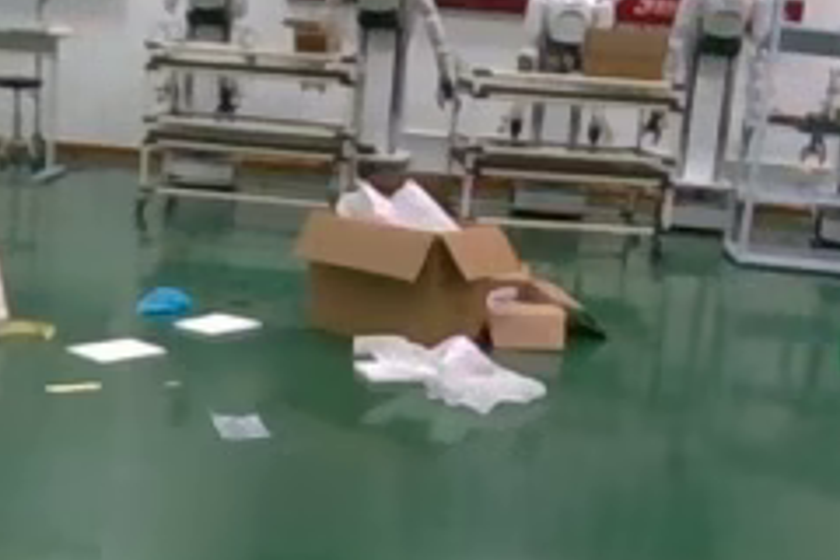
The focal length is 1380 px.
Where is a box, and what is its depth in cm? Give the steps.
Position in the image: (383, 281)
Edge pixels: (310, 270), (487, 289)
Span in the image = sqrt((487 - 310)^2 + (289 - 270)^2) = 178 px
True span: about 59.5 cm
Depth = focal length * true span / span in the image = 1380 * 59.5 / 178 = 461.3 cm
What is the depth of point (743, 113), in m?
6.348
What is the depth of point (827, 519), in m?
3.274
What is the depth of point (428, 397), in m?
4.079
